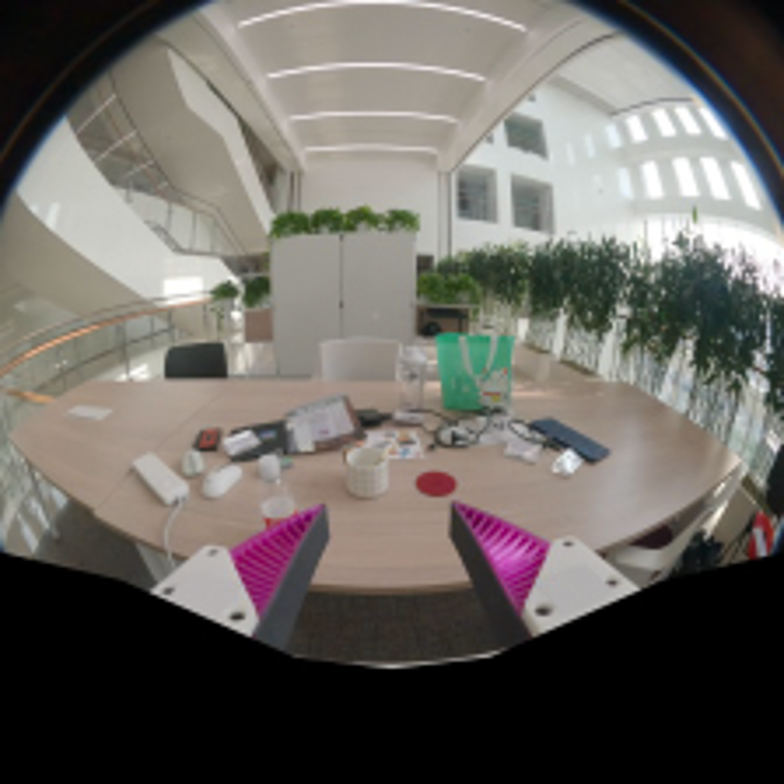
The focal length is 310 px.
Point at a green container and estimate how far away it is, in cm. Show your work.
Location: (474, 372)
Edge pixels: (439, 371), (509, 371)
Apparent size = 509 - 439 = 70 px
Real size ~ 23.1 cm
Distance = focal length * real size / apparent size = 310 * 23.1 / 70 = 102.3 cm
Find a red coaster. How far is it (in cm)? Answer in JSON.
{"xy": [435, 484], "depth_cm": 63.3}
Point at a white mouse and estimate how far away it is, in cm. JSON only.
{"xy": [215, 484], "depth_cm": 53.5}
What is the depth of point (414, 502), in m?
0.577
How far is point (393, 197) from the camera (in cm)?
672.2
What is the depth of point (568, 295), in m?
3.030
